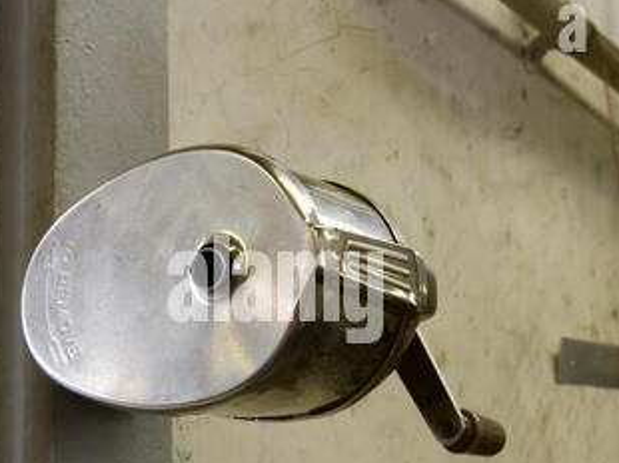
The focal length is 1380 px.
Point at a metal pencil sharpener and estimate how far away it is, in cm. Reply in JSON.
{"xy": [234, 298], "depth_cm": 36.5}
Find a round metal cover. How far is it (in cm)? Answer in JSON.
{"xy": [148, 274], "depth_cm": 38.8}
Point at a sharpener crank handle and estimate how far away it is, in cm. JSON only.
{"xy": [446, 406], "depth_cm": 43.1}
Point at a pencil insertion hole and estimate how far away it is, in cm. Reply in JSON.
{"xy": [216, 264], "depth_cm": 36.8}
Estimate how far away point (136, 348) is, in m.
0.385
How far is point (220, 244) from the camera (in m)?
0.368
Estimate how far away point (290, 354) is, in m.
0.354
